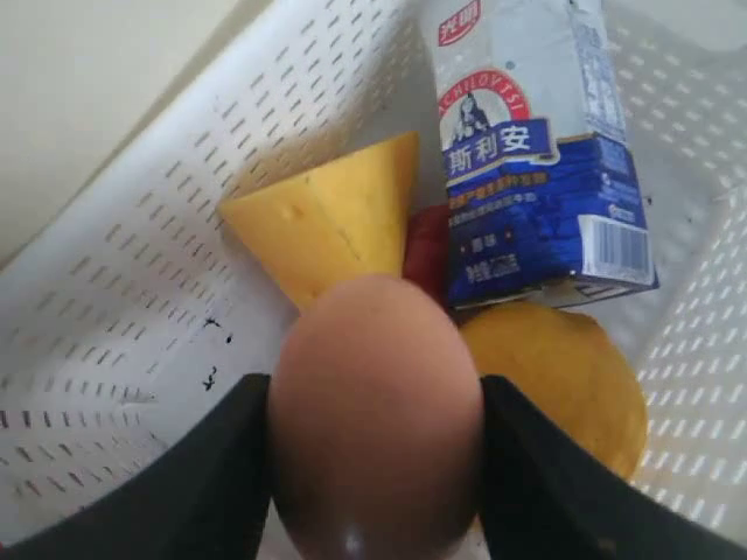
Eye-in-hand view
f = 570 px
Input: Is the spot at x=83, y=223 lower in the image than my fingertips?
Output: No
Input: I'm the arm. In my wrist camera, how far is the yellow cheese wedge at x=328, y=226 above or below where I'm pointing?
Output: Up by 2.7 centimeters
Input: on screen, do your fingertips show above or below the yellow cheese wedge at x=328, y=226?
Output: Below
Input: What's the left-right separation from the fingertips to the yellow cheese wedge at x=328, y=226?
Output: Left by 1.3 centimeters
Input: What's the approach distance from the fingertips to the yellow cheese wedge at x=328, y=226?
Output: 4.9 centimeters
